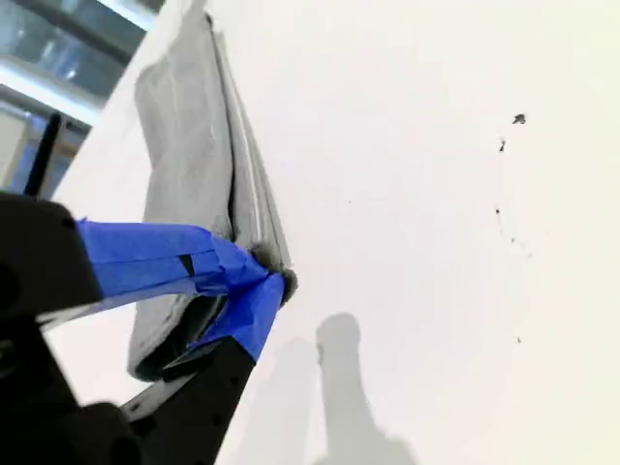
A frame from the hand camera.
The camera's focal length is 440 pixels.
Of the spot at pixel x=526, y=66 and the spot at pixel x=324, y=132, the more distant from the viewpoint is the spot at pixel x=324, y=132.
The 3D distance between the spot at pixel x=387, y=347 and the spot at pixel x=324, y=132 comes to 10.7cm.
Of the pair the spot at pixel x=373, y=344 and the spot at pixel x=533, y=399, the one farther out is the spot at pixel x=373, y=344.
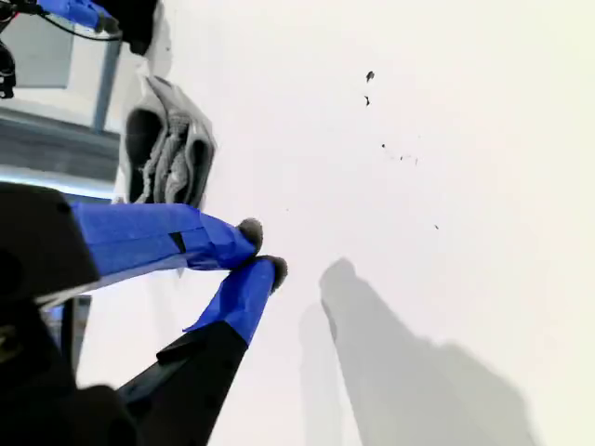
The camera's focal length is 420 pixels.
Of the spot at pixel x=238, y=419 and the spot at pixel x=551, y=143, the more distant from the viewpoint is the spot at pixel x=238, y=419.
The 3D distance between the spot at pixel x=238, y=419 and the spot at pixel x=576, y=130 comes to 18.0cm.
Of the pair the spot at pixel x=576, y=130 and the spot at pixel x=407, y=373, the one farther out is the spot at pixel x=407, y=373.
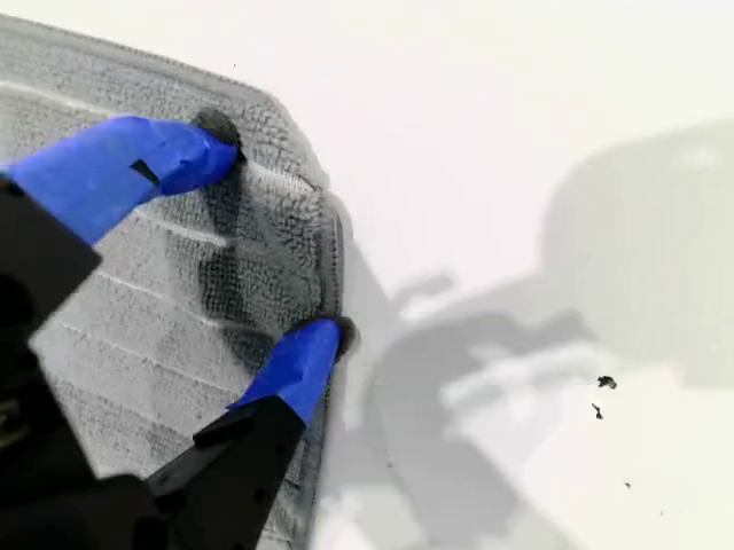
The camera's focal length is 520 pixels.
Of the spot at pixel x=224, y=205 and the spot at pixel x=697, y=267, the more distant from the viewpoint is the spot at pixel x=224, y=205.
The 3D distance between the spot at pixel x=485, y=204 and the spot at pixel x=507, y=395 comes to 5.1cm.
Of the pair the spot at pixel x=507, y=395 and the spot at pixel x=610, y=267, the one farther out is the spot at pixel x=507, y=395.
